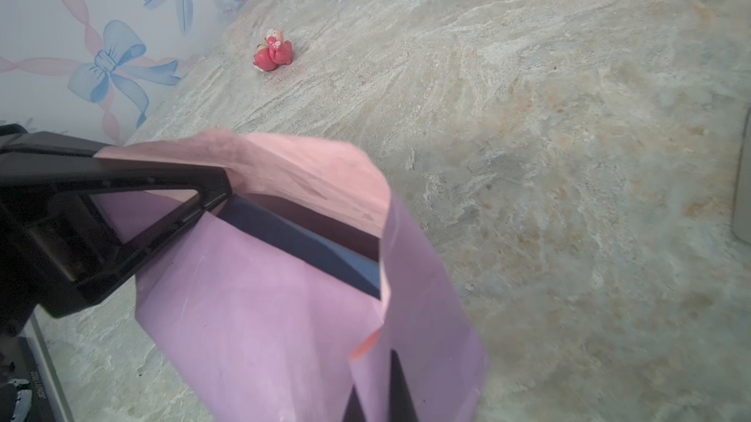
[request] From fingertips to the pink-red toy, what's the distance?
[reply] about 44.9 cm
